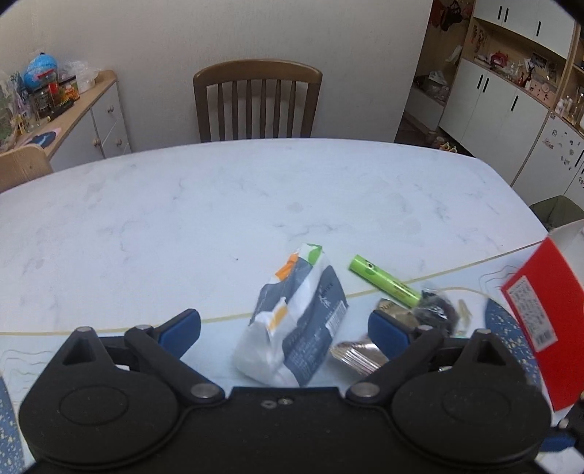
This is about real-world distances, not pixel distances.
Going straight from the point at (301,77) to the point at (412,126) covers 224 centimetres.
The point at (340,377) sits 21 centimetres from the camera.
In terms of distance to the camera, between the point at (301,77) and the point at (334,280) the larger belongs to the point at (301,77).
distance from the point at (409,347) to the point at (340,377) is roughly 15 centimetres
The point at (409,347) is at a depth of 8 centimetres.
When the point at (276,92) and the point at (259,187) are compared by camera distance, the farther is the point at (276,92).
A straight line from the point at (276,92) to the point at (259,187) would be 73 centimetres long.
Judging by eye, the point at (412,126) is 250 centimetres from the camera.
